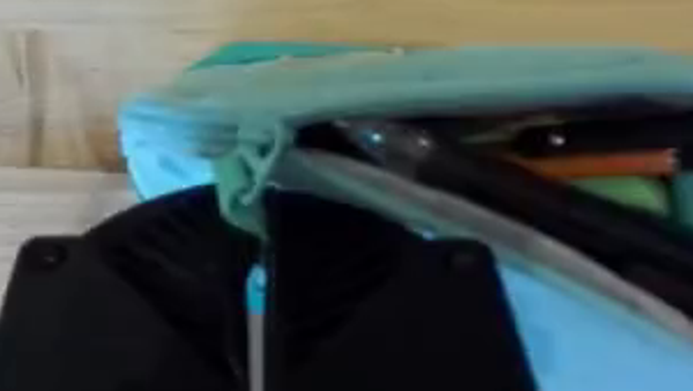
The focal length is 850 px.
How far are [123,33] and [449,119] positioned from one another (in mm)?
124

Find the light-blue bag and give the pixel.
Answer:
(585, 348)

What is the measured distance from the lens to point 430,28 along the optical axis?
0.884 feet

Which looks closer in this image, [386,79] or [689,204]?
[386,79]

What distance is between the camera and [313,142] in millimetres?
189

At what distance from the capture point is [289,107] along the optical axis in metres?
0.186

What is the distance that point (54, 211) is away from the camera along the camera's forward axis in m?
0.267

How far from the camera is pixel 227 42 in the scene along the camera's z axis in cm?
26.8

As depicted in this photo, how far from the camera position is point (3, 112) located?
26.7cm

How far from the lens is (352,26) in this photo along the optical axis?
10.59 inches

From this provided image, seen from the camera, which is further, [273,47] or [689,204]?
[273,47]

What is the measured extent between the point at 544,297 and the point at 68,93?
162 millimetres

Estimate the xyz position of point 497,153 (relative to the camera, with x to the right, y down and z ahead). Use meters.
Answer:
(0.035, -0.010, 0.203)

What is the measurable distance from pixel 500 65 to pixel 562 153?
0.088ft

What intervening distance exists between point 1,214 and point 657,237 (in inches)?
7.62

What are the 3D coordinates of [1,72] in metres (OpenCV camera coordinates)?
(-0.114, -0.040, 0.266)

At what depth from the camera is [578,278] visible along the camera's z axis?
194 mm

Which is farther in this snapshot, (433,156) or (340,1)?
(340,1)
